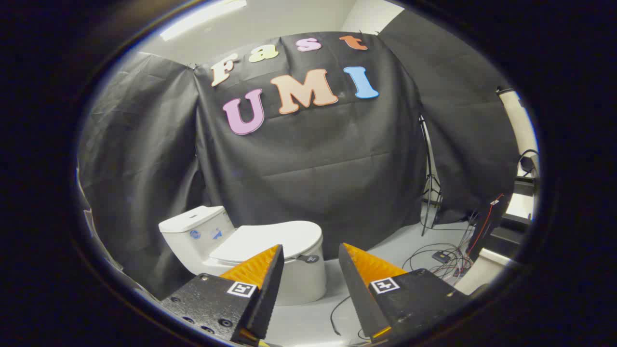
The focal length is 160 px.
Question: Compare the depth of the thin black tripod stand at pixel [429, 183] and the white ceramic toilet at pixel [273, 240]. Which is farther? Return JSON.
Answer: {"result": "thin black tripod stand"}

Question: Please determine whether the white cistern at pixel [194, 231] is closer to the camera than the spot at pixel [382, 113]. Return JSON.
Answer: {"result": true}

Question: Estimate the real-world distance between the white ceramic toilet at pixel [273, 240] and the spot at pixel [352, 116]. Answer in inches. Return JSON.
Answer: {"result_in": 31.5}

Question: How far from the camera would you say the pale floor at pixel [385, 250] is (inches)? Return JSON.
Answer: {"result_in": 30.3}

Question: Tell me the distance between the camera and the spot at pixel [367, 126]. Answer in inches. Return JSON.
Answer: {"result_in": 31.1}

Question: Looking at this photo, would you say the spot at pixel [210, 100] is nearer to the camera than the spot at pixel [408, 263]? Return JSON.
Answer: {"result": false}

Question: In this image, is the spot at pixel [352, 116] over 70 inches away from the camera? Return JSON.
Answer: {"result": false}

